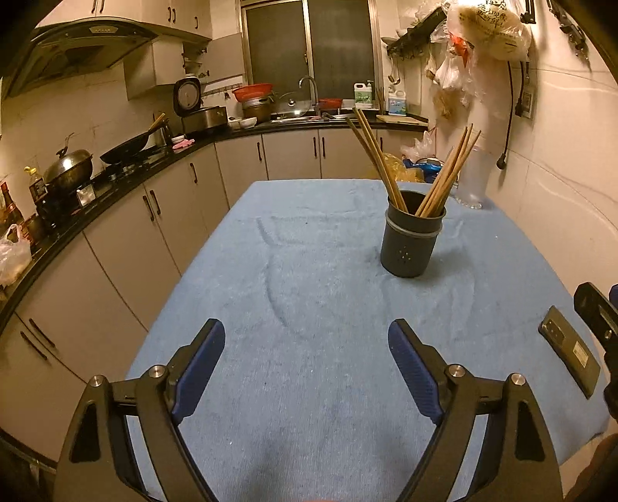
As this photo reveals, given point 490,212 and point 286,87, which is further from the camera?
point 286,87

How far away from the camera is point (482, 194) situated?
18.35 inches

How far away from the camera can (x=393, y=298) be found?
29.1cm

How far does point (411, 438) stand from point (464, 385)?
0.504ft

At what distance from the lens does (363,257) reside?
360 mm

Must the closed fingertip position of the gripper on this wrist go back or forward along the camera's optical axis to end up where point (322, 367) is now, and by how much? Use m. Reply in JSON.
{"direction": "forward", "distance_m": 0.094}

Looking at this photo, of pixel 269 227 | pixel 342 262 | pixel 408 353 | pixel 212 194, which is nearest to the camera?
pixel 408 353

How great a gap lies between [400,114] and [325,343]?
1865 millimetres

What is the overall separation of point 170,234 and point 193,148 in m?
0.551

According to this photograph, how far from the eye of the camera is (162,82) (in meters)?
1.005

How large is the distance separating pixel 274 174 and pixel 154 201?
0.854 m

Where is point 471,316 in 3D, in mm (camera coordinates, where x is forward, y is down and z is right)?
(249, 77, 214)

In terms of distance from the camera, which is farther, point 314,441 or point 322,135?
point 322,135

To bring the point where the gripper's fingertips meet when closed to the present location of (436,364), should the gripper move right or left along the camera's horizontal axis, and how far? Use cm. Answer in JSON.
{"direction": "right", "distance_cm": 4.9}

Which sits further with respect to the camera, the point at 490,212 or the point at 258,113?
the point at 258,113

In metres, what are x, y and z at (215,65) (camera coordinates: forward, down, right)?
(1.432, -1.660, -0.788)

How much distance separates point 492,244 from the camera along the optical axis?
363mm

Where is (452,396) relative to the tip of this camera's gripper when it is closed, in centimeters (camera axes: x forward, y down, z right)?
(-7.2, 1.2, 4.9)

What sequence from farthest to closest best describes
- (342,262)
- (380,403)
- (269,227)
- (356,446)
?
(269,227) > (342,262) > (380,403) > (356,446)

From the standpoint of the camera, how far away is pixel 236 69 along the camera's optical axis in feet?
4.844

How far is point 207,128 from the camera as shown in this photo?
4.343 ft

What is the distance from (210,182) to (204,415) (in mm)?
1516

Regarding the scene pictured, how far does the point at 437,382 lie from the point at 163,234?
48.02 inches

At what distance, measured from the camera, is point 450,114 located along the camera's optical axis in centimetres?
83.1

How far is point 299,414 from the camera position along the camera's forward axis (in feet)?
0.606

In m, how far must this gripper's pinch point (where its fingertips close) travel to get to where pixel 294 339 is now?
0.136

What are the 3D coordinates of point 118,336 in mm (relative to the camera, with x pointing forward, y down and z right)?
(693, 317, -756)
